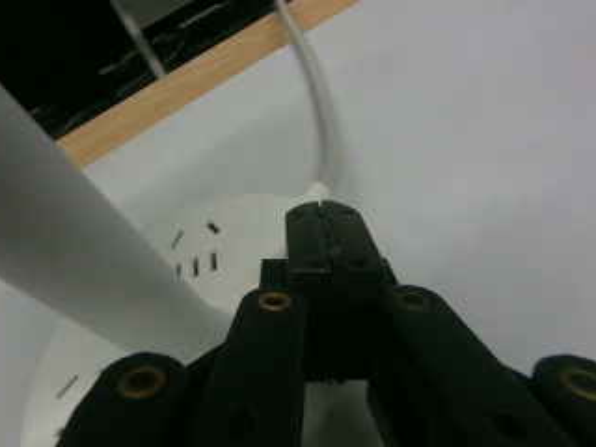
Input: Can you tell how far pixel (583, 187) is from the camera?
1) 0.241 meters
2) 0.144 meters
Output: 2
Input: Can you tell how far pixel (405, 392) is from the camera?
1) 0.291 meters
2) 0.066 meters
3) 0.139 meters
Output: 2
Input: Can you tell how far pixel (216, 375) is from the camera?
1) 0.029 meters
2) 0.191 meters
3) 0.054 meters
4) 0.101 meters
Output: 3
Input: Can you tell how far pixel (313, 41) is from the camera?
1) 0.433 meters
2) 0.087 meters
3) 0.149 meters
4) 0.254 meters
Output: 4
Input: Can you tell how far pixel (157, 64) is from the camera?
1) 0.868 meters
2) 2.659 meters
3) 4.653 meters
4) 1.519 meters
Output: 4
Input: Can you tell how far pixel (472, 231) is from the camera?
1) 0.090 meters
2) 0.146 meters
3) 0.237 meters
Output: 2
